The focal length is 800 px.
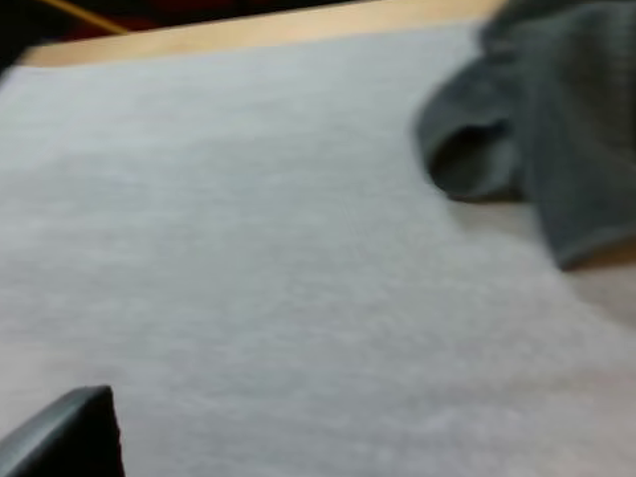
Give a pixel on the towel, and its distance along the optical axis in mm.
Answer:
(591, 118), 483 mm

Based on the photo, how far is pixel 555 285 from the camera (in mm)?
482

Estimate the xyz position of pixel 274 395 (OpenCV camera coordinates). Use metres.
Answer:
(-0.027, 0.098, 0.505)

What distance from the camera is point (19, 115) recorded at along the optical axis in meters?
0.927

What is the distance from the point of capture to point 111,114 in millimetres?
848

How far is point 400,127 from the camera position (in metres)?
0.649

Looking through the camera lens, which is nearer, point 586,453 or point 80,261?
point 586,453

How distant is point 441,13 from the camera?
74.3 centimetres

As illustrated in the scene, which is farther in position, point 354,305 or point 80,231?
point 80,231

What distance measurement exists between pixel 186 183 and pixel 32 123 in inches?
11.16

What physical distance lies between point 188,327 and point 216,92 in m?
0.304

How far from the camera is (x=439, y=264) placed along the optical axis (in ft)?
1.739

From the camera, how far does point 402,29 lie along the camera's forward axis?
2.464 ft

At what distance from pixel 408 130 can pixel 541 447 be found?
30.2 centimetres

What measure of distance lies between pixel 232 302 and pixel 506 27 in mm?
272

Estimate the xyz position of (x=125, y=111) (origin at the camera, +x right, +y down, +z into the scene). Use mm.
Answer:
(-198, -130, 843)

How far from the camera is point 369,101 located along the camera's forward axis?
0.690 metres

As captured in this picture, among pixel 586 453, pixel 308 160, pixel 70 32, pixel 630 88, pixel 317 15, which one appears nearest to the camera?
pixel 586 453
